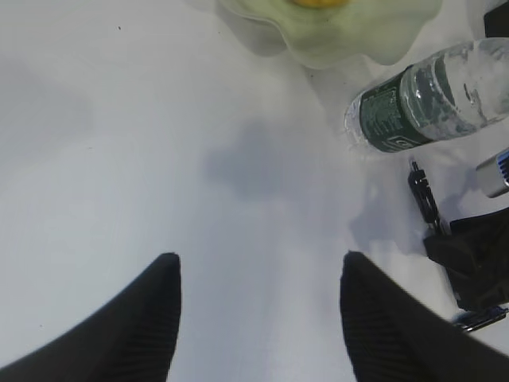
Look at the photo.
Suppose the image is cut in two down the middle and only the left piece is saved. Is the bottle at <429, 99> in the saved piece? No
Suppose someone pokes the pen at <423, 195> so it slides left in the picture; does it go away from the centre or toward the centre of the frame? Toward the centre
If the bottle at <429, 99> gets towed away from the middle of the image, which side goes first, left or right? Right
